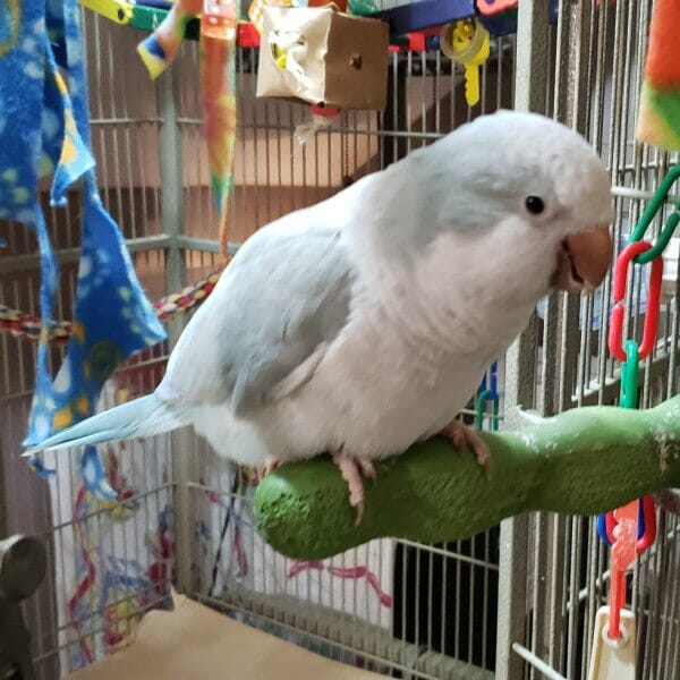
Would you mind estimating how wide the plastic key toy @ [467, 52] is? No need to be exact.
3cm
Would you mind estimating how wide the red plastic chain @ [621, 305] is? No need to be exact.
2cm
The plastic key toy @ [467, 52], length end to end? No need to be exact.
5cm
